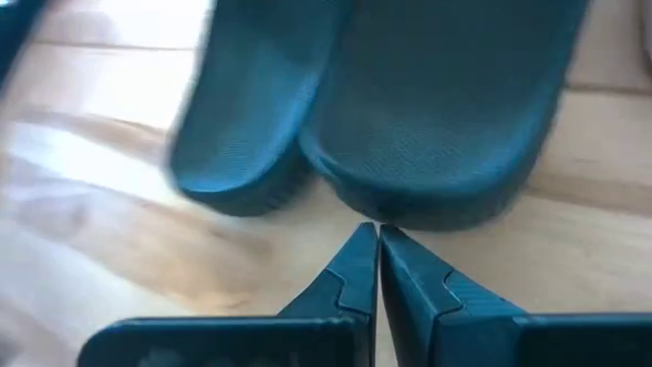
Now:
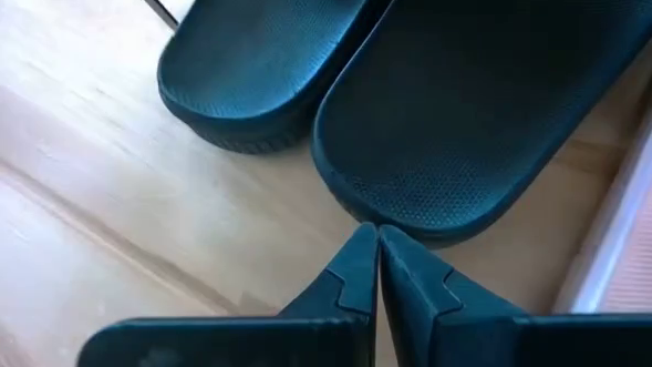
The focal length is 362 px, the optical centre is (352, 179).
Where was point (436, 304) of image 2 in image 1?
on the gripper
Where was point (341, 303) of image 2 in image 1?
on the gripper
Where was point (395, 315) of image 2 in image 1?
on the gripper
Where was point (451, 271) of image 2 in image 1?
on the gripper
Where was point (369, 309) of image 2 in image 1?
on the gripper
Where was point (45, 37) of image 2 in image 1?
out of view
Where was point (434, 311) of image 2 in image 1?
on the gripper
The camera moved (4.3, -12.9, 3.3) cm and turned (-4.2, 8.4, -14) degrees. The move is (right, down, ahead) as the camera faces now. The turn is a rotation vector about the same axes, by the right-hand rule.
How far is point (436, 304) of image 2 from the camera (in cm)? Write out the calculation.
Same point in image 1: it moves with the camera, so can't triangulate
Estimated depth ≈ 6.2 cm
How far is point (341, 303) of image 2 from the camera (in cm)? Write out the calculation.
Same point in image 1: it moves with the camera, so can't triangulate
Estimated depth ≈ 6.1 cm
